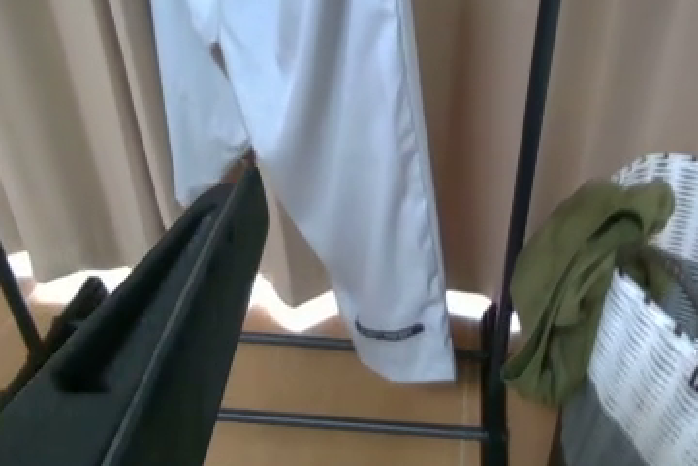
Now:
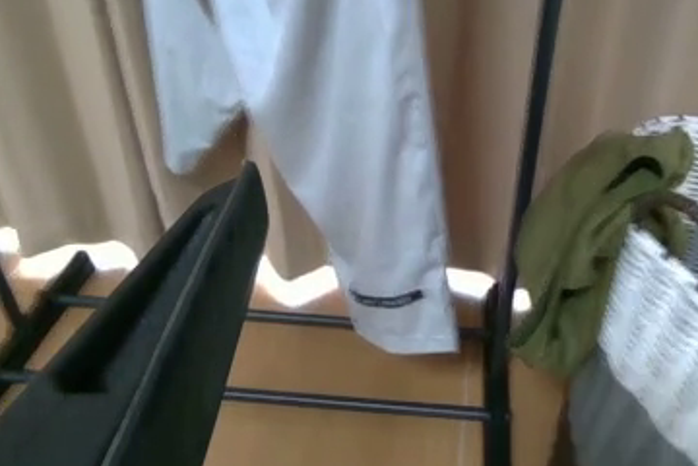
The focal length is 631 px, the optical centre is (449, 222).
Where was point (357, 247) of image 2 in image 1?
[361, 286]
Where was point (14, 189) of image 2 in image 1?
[30, 216]
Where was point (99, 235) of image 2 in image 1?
[111, 262]
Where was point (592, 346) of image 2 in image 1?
[581, 378]
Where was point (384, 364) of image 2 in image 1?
[387, 390]
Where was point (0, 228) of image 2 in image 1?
[17, 252]
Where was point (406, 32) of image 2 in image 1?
[407, 94]
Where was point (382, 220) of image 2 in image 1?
[386, 260]
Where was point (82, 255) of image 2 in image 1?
[95, 280]
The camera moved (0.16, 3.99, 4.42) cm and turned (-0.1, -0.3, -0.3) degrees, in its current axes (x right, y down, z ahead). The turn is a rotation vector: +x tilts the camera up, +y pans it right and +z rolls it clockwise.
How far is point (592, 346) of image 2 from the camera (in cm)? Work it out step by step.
In image 1: (581, 378)
Lens distortion: small
Without the rotation = (581, 378) rotated by (0.1, 0.3, 0.3) degrees = (584, 378)
Parallax in y = 378 - 346 = 32 px
Pixels from centre = 378 - 222 = 156 px
Depth = (focal length × move down - pixels from centre × move ahead) / parallax = (631 × 3.99 - 156 × 4.42) / 32 = (2517.69 - 689.52) / 32 = 1828.17 / 32 = 57.1 cm
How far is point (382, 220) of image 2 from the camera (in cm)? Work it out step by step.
In image 1: (386, 260)
Lens distortion: small
Without the rotation = (386, 260) rotated by (0.1, 0.3, 0.3) degrees = (389, 259)
Parallax in y = 259 - 220 = 39 px
Pixels from centre = 259 - 222 = 37 px
Depth = (focal length × move down - pixels from centre × move ahead) / parallax = (631 × 3.99 - 37 × 4.42) / 39 = (2517.69 - 163.54) / 39 = 2354.15 / 39 = 60.4 cm
